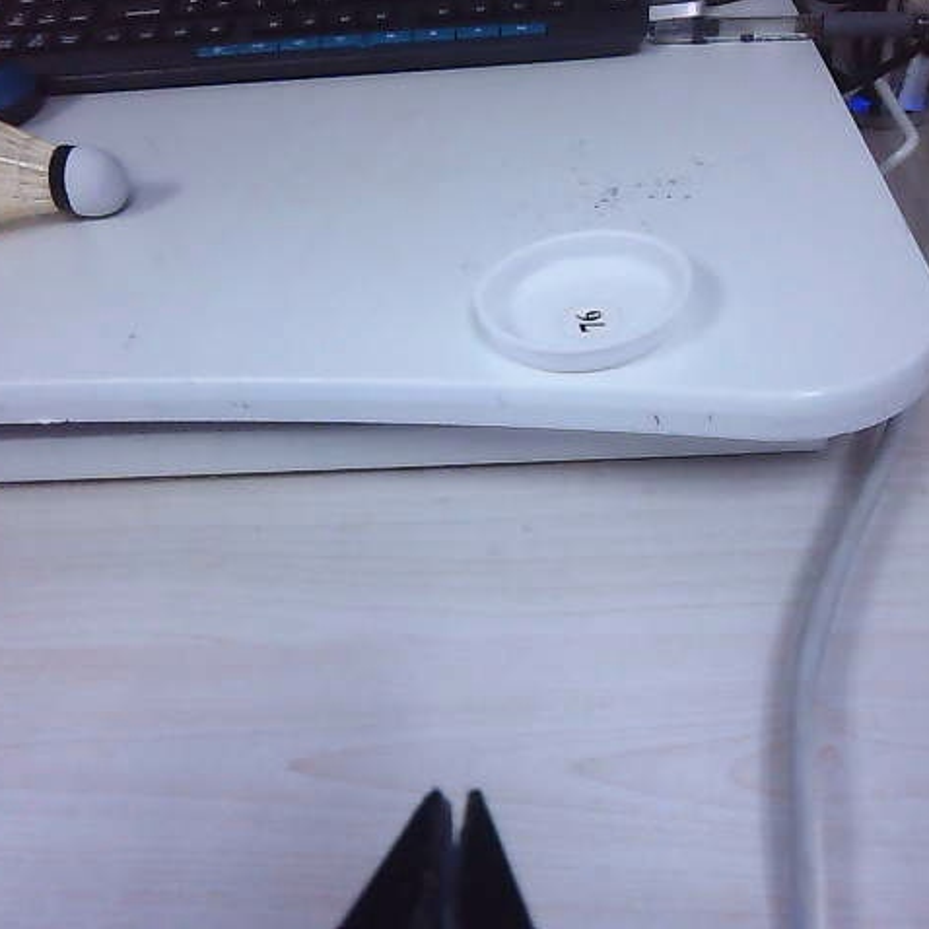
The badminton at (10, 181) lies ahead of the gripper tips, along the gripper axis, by 28 centimetres.
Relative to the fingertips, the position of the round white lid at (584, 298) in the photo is higher.
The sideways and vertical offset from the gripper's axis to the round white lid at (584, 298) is 2 centimetres to the right and 2 centimetres down.
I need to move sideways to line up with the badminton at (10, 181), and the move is 20 centimetres to the left.
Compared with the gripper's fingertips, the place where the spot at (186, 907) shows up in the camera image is lower.
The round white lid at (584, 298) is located 20 centimetres from the end effector's fingertips.
